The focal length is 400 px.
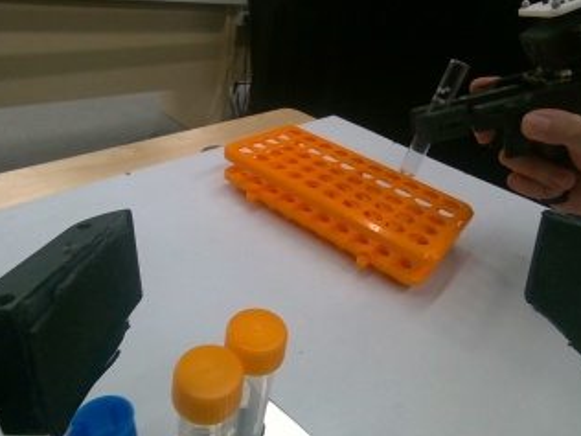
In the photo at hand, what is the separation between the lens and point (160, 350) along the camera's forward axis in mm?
267

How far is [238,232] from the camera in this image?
38.9 cm

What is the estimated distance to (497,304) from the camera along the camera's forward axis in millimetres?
359

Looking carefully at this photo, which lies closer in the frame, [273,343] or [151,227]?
[273,343]

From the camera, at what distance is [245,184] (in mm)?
427

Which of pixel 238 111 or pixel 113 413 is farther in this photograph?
pixel 238 111

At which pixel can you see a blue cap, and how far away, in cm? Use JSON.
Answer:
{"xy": [103, 418], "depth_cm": 20.7}

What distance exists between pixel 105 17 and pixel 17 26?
11.33 inches

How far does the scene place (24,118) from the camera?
78.16 inches

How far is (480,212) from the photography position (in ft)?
1.633

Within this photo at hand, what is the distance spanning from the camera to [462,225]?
1.247ft

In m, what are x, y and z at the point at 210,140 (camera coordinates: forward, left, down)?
(0.596, 0.119, -0.115)

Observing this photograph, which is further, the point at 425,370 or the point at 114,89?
the point at 114,89

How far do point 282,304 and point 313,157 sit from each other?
185 mm

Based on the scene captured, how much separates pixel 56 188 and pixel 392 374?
387mm

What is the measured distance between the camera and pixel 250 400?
0.448ft

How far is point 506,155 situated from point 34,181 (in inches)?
18.65

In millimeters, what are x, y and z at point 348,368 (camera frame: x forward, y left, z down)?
(279, -41, 105)
